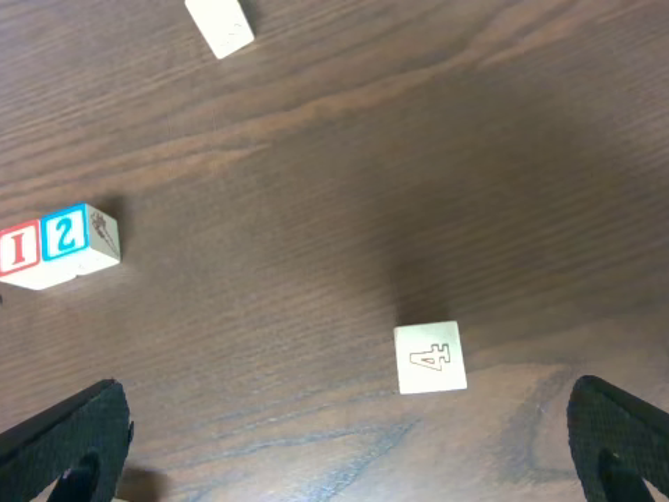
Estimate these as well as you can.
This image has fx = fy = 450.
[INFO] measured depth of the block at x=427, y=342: 20.6 centimetres
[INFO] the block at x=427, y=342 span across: 2.9 centimetres
